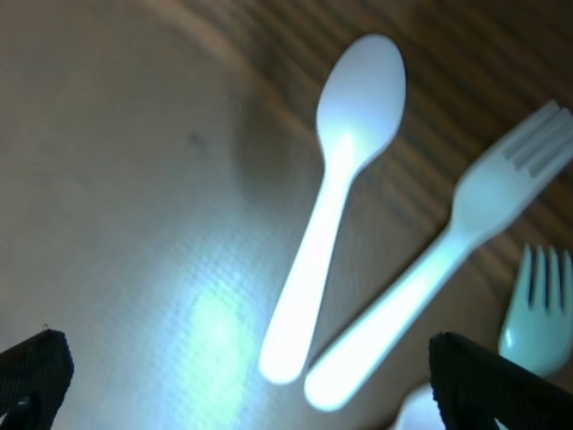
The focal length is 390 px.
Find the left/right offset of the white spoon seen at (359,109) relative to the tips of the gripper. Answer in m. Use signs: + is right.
0.05

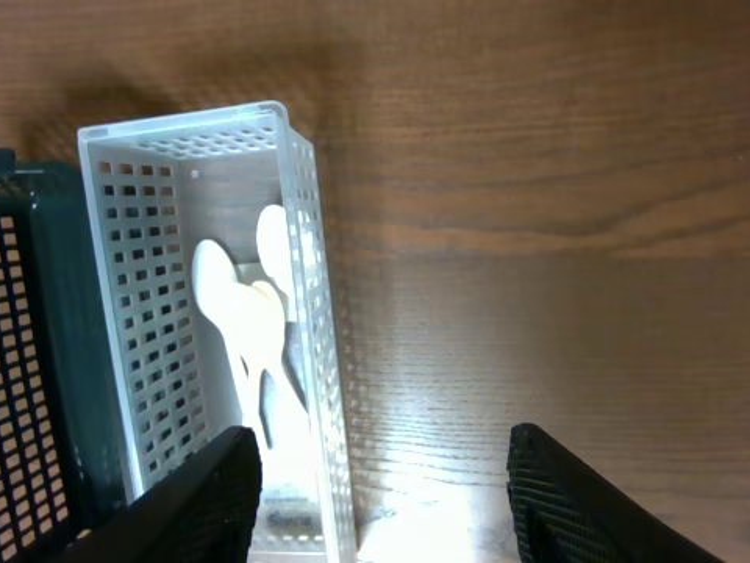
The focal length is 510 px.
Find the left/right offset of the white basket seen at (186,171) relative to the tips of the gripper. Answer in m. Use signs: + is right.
-0.14

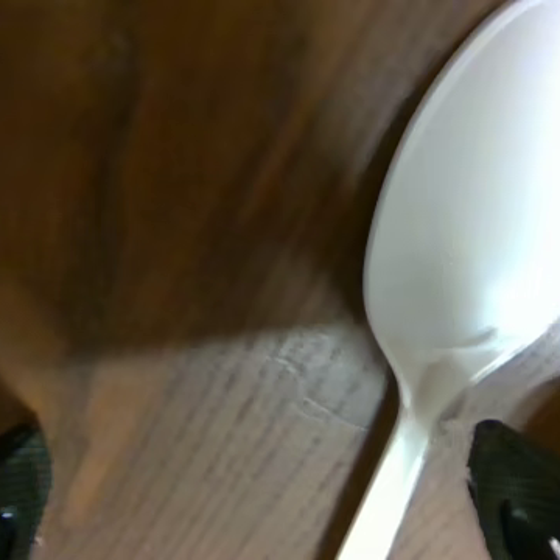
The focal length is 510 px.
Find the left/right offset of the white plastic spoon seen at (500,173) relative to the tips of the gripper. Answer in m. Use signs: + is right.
0.04

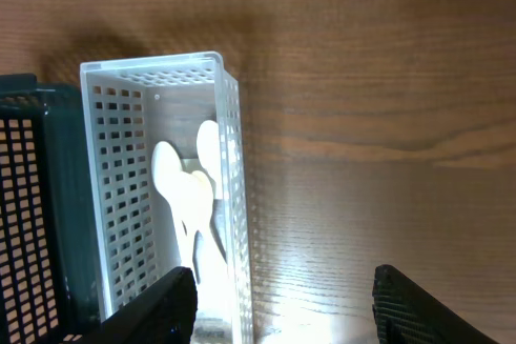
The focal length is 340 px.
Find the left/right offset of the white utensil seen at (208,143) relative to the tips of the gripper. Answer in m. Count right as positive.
-0.07

